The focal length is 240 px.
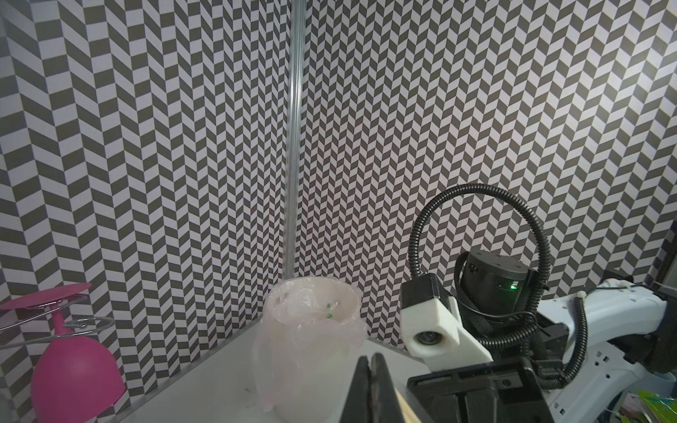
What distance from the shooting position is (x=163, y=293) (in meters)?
0.507

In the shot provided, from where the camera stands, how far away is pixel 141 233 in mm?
449

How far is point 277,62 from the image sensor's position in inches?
25.32

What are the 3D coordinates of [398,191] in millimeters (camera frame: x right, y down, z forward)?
(114, -96, 681)

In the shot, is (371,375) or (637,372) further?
(637,372)

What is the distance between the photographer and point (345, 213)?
2.504 ft

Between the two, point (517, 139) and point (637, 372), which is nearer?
point (637, 372)

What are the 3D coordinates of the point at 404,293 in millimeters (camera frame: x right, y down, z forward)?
(33, 45, 173)

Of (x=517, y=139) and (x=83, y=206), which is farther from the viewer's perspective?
(x=517, y=139)

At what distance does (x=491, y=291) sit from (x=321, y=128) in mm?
659

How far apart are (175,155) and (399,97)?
53.5cm

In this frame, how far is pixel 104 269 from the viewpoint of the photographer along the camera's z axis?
411 millimetres

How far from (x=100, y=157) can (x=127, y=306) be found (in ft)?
0.859

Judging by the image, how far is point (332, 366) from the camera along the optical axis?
44.6 centimetres

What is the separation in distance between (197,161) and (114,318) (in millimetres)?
319

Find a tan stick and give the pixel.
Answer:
(407, 410)

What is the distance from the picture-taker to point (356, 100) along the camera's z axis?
67.1cm

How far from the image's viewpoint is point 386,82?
24.83 inches
